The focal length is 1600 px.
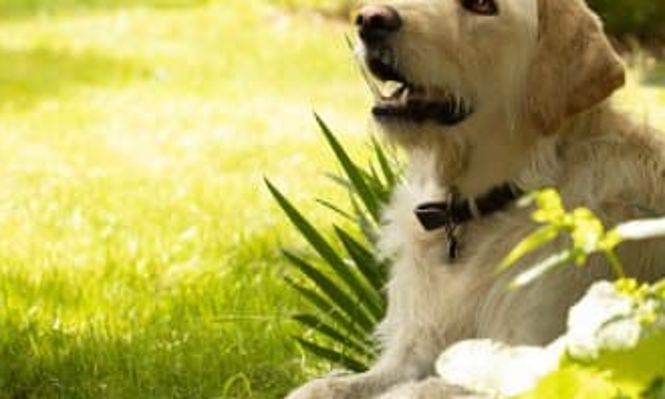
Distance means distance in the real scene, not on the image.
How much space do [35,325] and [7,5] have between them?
9.16 m

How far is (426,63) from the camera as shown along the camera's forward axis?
3513 mm

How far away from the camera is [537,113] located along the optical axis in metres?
3.55

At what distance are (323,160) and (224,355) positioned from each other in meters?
2.33

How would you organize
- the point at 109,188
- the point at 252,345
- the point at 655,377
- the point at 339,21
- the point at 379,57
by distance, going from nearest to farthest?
the point at 655,377 < the point at 379,57 < the point at 252,345 < the point at 109,188 < the point at 339,21

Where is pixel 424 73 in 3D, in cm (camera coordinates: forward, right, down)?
(352, 20, -28)

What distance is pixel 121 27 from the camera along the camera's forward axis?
38.6 feet

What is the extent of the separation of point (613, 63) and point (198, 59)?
6.81 m

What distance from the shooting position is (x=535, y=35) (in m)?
3.60

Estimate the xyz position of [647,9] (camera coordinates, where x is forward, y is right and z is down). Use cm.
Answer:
(1073, 214, -129)

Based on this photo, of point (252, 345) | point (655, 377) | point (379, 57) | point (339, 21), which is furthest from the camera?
point (339, 21)

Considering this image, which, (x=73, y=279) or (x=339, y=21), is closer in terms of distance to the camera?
(x=73, y=279)

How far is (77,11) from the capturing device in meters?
12.9

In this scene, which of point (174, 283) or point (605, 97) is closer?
point (605, 97)

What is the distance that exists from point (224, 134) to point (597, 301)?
5.17 m

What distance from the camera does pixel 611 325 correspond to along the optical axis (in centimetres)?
237

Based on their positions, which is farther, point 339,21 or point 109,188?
point 339,21

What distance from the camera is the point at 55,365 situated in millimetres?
4177

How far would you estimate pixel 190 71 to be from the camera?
9.76 meters

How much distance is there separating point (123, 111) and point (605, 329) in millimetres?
6352

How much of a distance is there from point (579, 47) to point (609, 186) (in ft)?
1.05

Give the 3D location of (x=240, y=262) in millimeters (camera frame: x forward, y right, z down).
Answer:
(5250, -298, 207)

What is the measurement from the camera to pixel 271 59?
10006mm
